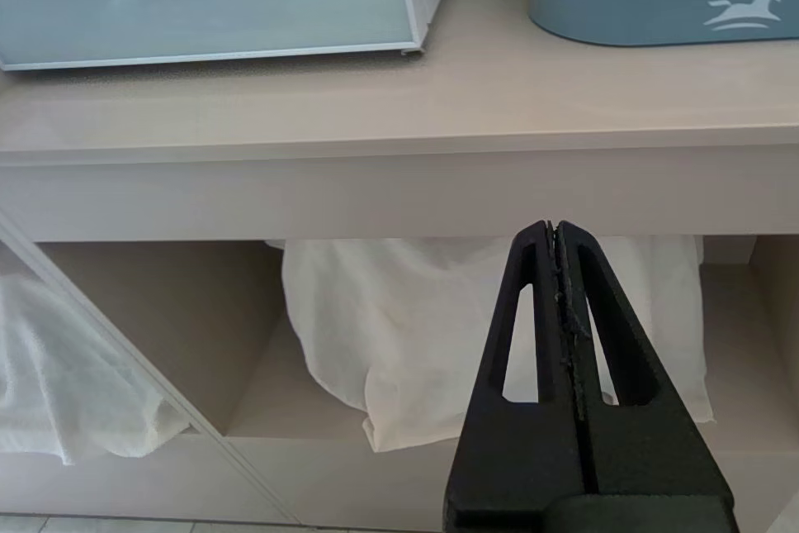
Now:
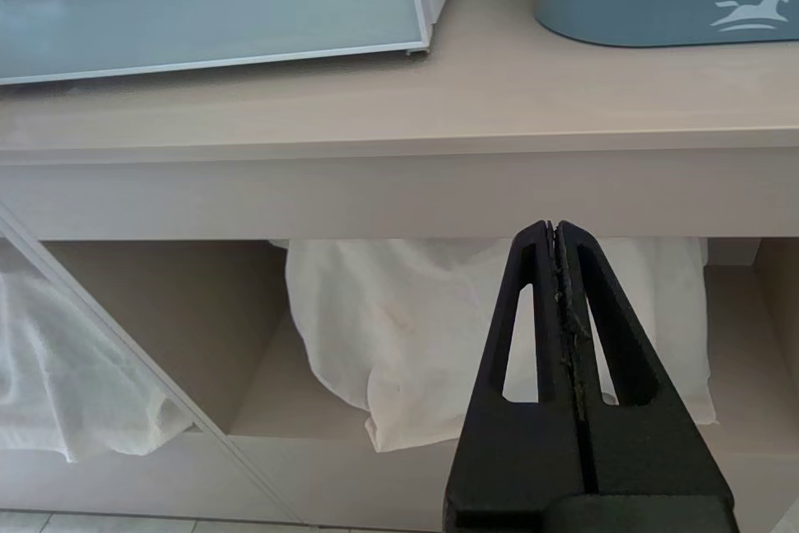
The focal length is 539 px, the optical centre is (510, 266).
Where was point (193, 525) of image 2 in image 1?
[191, 527]
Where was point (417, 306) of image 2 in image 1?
[414, 305]
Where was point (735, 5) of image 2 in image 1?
[727, 4]
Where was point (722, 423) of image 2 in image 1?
[719, 421]
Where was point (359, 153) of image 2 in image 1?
[355, 152]
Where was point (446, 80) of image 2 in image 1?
[442, 80]
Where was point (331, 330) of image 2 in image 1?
[328, 330]
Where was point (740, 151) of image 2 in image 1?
[735, 149]
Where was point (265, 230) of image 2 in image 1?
[264, 231]
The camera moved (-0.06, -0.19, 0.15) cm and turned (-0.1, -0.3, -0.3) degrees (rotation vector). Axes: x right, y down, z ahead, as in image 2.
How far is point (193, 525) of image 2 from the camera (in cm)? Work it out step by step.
In image 1: (191, 527)
Lens distortion: small
Corrected for the turn = (191, 527) rotated by (0.1, 0.3, 0.3) degrees = (194, 523)
Disparity in y = 523 - 525 = -2 px, too small to triangulate
Estimated depth: about 107.6 cm
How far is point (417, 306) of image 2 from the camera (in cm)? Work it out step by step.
In image 1: (414, 305)
Lens distortion: small
Corrected for the turn = (414, 305) rotated by (0.1, 0.3, 0.3) degrees = (417, 304)
Disparity in y = 304 - 306 = -2 px, too small to triangulate
Estimated depth: about 65.9 cm
